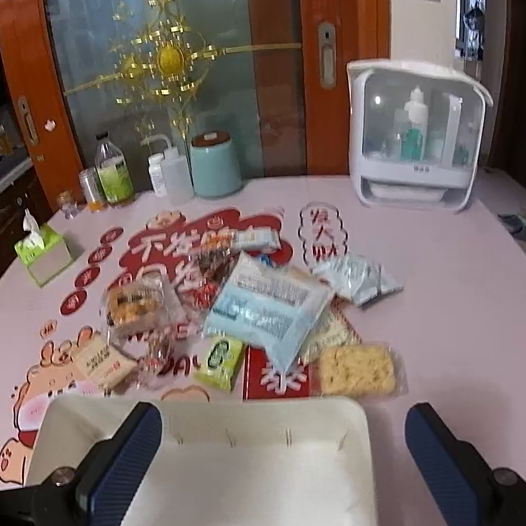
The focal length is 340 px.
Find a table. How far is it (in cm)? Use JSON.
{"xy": [475, 330], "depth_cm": 42.0}
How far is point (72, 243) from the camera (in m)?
0.65
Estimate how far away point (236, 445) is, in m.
0.33
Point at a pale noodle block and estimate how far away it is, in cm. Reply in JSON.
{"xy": [357, 371], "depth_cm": 36.3}
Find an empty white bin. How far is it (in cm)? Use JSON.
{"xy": [227, 512], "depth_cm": 28.5}
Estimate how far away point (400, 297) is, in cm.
47.2
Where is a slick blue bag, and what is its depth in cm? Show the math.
Position in the image: (269, 310)
Opposite edges: (250, 345), (288, 271)
Span in the image = sqrt((288 - 250)^2 + (345 - 271)^2) = 83 px
Physical span: about 10.6 cm
Distance from the camera = focal length * physical span / span in the image = 340 * 10.6 / 83 = 43.4 cm
